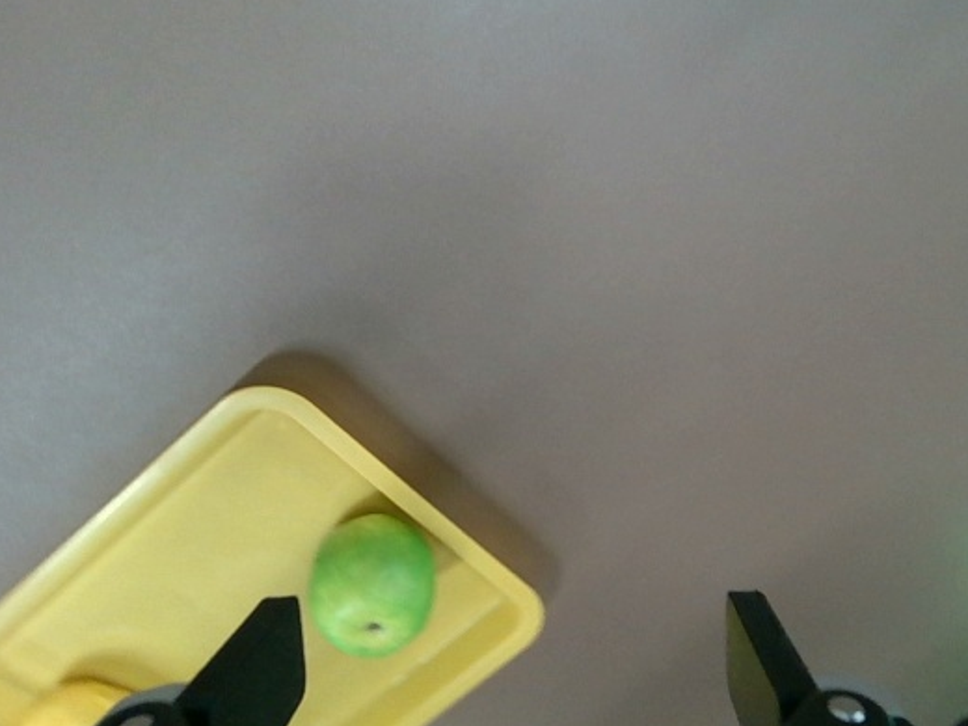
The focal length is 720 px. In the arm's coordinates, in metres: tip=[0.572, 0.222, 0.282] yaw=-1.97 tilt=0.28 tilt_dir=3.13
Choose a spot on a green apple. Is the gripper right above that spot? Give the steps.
Green apple: at (375, 564)
Where the gripper would land: (486, 269)
Error right in the picture: about -0.074 m
Error up in the picture: about -0.161 m
Picture right, in the arm's axes = (cos(yaw), sin(yaw)) = (cos(-1.97), sin(-1.97)) = (-0.389, -0.921)
Picture up, in the arm's axes = (-sin(yaw), cos(yaw)) = (0.921, -0.389)
Move = error right * picture right + error up * picture up = -0.074 * (-0.389, -0.921) + (-0.161) * (0.921, -0.389) = (-0.119, 0.131) m
New position = tip + move = (0.572, 0.222) + (-0.119, 0.131) = (0.453, 0.353) m
Length of the move = sqrt((-0.119)^2 + 0.131^2) = 0.177 m
Lined up (within 0.02 m)? 0.177 >= 0.02, so no
